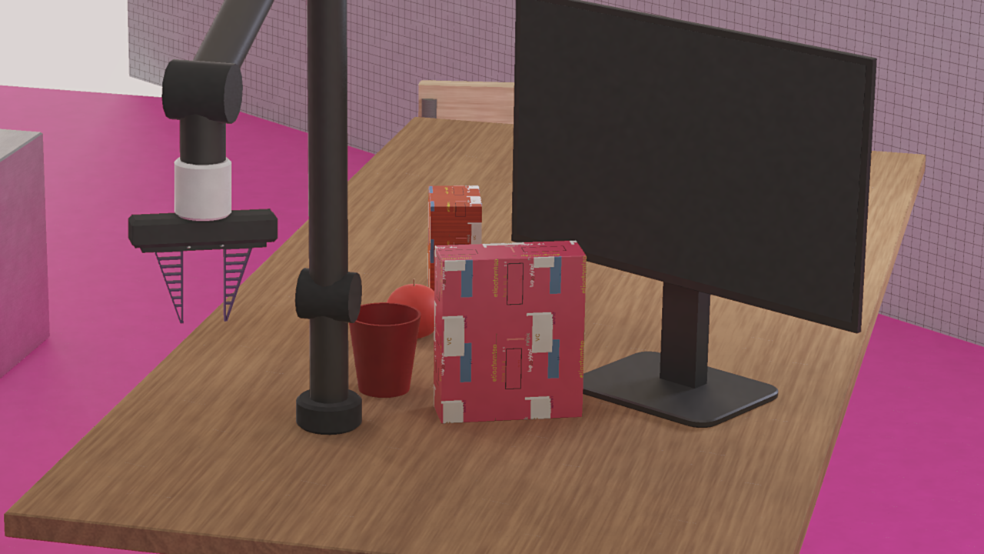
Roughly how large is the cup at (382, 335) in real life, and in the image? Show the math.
Physical size ≈ 12.4 cm
Opposite edges: (373, 396), (387, 302)
Apparent size = √((387 - 373)² + (396 - 302)²) = 95 px
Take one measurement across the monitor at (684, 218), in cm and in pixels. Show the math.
Physical size ≈ 47.9 cm
Opposite edges: (673, 421), (696, 23)
Apparent size = √((696 - 673)² + (421 - 23)²) = 399 px
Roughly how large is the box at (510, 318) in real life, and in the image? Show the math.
Physical size ≈ 21.4 cm
Opposite edges: (510, 243), (510, 419)
Apparent size = 419 - 243 = 176 px
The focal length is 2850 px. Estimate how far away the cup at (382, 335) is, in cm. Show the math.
Depth = focal length · physical size / apparent size = 2850 · 12.4 / 95 = 372.0 cm
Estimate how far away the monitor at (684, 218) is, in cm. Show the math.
Depth = focal length · physical size / apparent size = 2850 · 47.9 / 399 = 342.1 cm
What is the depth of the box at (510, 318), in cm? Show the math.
Depth = focal length · physical size / apparent size = 2850 · 21.4 / 176 = 346.5 cm
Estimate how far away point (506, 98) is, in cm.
523.1
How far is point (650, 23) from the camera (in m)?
3.432
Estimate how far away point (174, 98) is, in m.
2.828
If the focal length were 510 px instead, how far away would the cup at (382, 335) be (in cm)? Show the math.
Depth = focal length · physical size / apparent size = 510 · 12.4 / 95 = 66.6 cm
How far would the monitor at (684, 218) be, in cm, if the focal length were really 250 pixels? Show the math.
Depth = focal length · physical size / apparent size = 250 · 47.9 / 399 = 30.0 cm
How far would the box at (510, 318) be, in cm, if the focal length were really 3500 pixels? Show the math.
Depth = focal length · physical size / apparent size = 3500 · 21.4 / 176 = 425.6 cm
